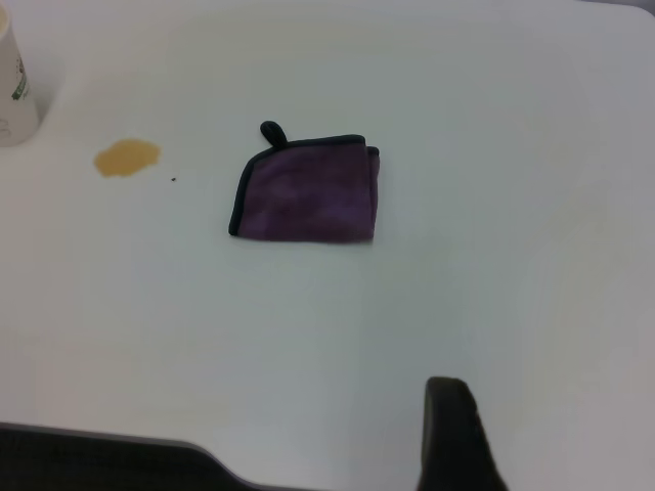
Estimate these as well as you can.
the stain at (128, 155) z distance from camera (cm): 61.1
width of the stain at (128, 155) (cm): 5.7
